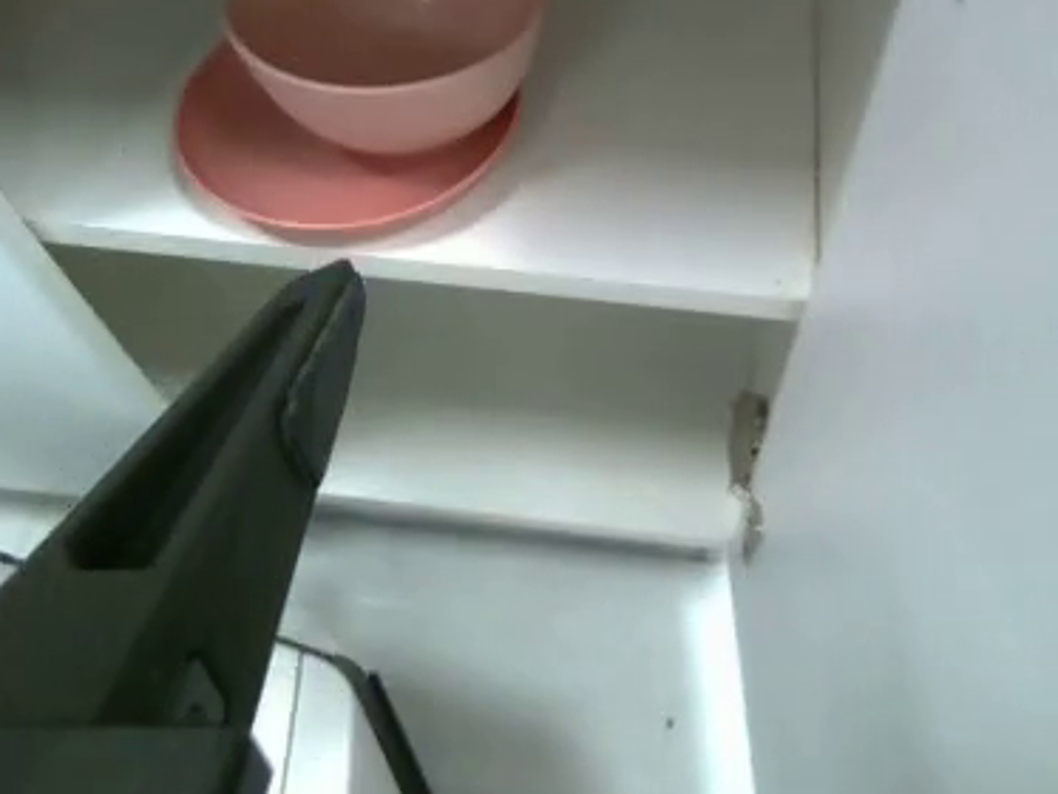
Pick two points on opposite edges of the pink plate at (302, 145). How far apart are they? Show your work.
True span ~ 14.4 cm
Edge pixels: (175, 125), (481, 175)
Span in pixels = sqrt((481 - 175)**2 + (175 - 125)**2) = 310 px
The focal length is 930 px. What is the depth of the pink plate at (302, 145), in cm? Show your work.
Distance = focal length * true span / span in pixels = 930 * 14.4 / 310 = 43.2 cm
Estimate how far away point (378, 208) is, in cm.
40.7
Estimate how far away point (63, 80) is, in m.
0.463
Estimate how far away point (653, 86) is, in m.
0.462
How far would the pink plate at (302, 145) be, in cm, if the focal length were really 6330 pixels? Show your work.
Distance = focal length * true span / span in pixels = 6330 * 14.4 / 310 = 294.0 cm
